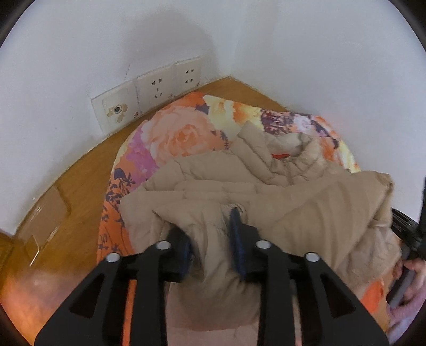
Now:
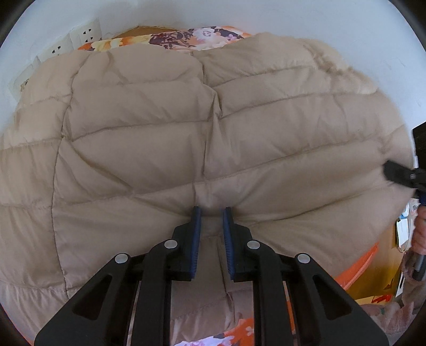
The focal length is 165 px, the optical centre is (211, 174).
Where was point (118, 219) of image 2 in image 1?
hidden
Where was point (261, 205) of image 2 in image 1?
hidden
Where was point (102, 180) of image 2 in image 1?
hidden
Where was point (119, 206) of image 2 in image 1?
hidden
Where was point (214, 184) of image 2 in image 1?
hidden
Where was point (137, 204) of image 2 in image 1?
hidden
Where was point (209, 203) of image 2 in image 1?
hidden
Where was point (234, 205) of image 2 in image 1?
hidden
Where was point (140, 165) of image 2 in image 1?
hidden
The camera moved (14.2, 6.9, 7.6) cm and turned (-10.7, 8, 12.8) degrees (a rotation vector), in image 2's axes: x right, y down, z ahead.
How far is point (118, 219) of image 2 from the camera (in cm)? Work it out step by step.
Same point in image 1: hidden, so can't triangulate
Depth ≈ 10.4 cm
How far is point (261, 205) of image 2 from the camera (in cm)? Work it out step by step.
Same point in image 1: hidden, so can't triangulate
Depth ≈ 12.6 cm
